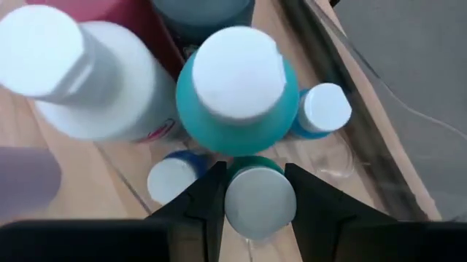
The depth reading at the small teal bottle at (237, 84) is 6.2 centimetres.
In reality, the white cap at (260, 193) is 2.5 centimetres wide.
